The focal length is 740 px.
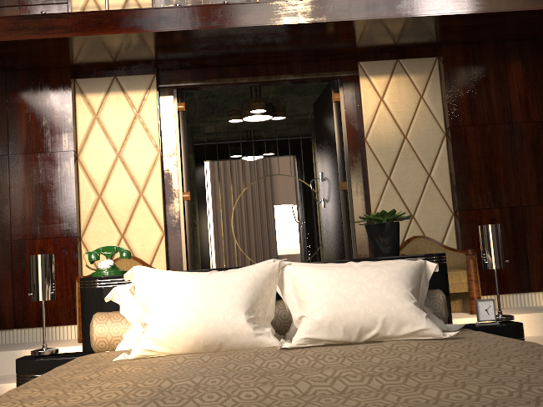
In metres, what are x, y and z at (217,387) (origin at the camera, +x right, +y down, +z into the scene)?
(-0.12, 0.39, 1.59)

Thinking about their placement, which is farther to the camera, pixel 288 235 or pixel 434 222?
pixel 288 235

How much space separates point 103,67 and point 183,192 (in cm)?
108

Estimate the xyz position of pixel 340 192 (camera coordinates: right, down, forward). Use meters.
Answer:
(0.52, -0.09, 5.55)

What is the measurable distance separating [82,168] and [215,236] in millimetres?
2155

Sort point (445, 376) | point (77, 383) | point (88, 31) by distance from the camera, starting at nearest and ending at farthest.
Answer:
point (445, 376) → point (77, 383) → point (88, 31)

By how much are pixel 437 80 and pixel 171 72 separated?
6.51 ft

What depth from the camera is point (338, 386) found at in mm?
1481

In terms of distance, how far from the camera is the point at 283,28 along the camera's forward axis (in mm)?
4792

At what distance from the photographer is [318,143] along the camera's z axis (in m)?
6.26

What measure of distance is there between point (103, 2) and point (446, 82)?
2598mm

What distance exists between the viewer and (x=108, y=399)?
1.55 meters

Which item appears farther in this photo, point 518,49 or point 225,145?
point 225,145

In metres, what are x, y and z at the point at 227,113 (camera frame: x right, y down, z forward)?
(-0.42, -0.86, 7.02)

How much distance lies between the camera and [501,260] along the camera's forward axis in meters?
2.99

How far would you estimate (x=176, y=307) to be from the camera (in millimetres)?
2323

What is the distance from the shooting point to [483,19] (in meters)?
4.92

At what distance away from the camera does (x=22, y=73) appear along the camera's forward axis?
526 cm

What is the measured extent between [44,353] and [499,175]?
3630mm

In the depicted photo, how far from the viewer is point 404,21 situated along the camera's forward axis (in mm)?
4830

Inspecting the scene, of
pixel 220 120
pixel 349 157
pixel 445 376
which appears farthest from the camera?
pixel 220 120

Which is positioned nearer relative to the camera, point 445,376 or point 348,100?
point 445,376

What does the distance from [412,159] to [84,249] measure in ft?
8.05
